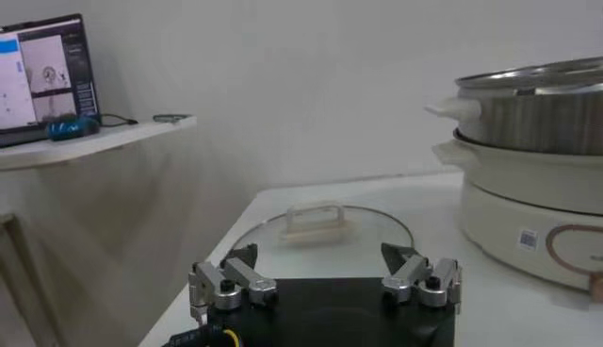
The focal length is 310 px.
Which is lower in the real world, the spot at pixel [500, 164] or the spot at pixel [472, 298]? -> The one that's lower is the spot at pixel [472, 298].
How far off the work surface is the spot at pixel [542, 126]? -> Relative to the work surface, the height of the spot at pixel [542, 126] is 7.0 inches.
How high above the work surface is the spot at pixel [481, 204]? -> Measured up from the work surface, the spot at pixel [481, 204] is at 2.9 inches.
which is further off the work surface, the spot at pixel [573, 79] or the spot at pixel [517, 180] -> Of the spot at pixel [573, 79] and the spot at pixel [517, 180], the spot at pixel [573, 79] is higher.
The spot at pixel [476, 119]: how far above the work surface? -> Relative to the work surface, the height of the spot at pixel [476, 119] is 7.0 inches.
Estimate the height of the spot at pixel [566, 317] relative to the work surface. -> Measured up from the work surface, the spot at pixel [566, 317] is at 0.0 inches.
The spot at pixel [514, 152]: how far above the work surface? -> Measured up from the work surface, the spot at pixel [514, 152] is at 5.9 inches.
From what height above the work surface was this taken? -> The lens's height over the work surface is 9.8 inches.
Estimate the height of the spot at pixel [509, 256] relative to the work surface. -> Relative to the work surface, the height of the spot at pixel [509, 256] is 1.0 inches.
